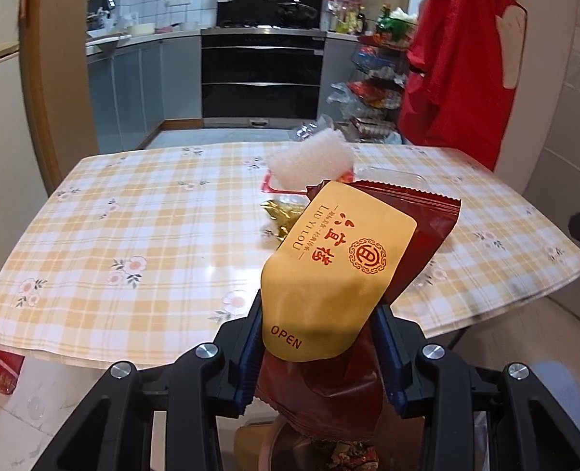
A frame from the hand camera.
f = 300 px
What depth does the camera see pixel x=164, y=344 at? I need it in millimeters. 305 mm.
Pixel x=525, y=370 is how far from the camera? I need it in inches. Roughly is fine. 2 in.
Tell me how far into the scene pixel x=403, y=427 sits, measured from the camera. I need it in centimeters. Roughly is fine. 37 cm.
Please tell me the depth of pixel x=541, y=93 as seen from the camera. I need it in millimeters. 679 mm.
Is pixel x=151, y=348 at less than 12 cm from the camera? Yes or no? No.
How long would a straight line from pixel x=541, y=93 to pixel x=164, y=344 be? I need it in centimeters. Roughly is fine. 127 cm.
